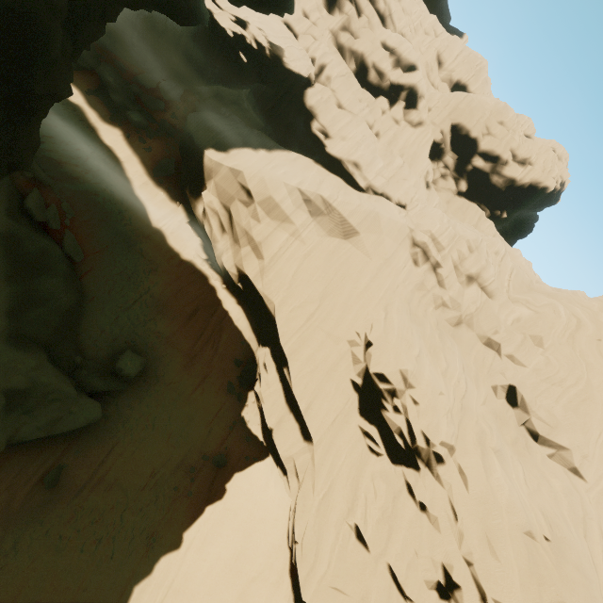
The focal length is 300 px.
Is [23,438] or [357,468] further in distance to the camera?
[357,468]

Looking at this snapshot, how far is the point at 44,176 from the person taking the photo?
1379cm

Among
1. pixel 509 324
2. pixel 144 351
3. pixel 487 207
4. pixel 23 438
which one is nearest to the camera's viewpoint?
pixel 23 438

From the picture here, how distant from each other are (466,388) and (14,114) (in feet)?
75.2

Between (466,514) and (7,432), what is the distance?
18.7 m

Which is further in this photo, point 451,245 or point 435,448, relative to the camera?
point 451,245

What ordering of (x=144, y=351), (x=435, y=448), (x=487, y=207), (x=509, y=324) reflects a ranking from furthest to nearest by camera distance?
(x=487, y=207), (x=509, y=324), (x=144, y=351), (x=435, y=448)

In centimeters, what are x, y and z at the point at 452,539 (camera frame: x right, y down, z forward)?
(694, 1092, 1384)

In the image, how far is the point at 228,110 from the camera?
93.1 ft

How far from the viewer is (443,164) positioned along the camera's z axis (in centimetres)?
3002

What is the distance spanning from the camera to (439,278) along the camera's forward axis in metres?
20.9

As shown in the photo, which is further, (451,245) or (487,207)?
(487,207)

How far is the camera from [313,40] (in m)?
25.1

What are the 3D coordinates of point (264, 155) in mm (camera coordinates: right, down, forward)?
(-2795, -10931, 22641)

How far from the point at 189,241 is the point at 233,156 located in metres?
6.82

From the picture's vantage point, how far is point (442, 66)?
117ft

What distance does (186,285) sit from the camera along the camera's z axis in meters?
20.2

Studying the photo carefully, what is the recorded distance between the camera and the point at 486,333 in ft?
66.8

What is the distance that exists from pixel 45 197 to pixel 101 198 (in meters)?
5.00

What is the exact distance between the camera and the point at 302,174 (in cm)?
2161

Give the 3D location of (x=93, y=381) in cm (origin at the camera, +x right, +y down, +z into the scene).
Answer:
(-942, 361, 1366)

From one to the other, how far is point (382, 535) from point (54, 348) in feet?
56.2

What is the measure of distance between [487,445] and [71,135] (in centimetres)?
3088
